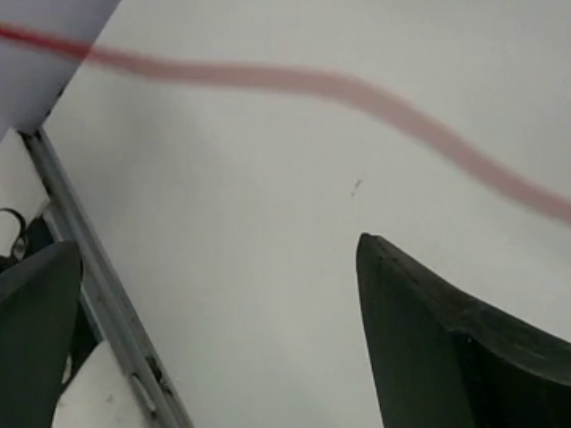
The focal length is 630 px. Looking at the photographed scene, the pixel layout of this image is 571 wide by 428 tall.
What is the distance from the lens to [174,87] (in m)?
0.540

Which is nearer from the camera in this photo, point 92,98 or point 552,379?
point 552,379

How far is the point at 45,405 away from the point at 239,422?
27.7 cm

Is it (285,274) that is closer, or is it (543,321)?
(543,321)

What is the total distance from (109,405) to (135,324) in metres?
0.061

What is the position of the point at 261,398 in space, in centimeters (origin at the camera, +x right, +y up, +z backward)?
(-1.5, -10.9, -37.8)

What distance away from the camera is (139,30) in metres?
0.613

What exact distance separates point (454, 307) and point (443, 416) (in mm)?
18

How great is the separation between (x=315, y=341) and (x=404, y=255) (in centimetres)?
24.0

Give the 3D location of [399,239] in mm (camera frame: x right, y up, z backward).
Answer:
(61, -13, -348)

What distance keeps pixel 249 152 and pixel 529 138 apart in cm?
19.9

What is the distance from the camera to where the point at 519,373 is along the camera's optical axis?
73mm

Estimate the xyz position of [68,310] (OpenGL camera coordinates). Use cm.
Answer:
(-4.8, -2.1, -13.6)

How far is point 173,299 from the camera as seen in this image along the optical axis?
0.457 metres

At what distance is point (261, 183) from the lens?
432 millimetres

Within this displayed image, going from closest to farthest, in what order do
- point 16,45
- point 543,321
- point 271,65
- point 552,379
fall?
point 552,379 → point 543,321 → point 271,65 → point 16,45

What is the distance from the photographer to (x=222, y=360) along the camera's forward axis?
16.03 inches

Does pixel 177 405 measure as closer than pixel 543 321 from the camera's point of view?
No

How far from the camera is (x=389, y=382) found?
12.3 centimetres

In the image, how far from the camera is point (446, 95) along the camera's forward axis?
35.4cm

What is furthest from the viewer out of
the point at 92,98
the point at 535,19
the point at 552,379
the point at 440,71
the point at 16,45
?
the point at 16,45

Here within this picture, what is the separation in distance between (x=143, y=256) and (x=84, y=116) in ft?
0.713

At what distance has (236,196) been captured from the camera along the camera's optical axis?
446mm
